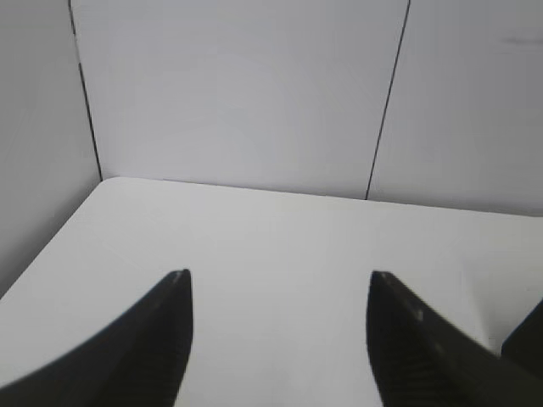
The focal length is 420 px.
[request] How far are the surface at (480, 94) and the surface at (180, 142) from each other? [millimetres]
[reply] I'd say 400 millimetres.
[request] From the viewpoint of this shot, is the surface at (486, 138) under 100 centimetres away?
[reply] Yes
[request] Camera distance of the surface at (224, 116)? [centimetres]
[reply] Depth: 57.5 centimetres.
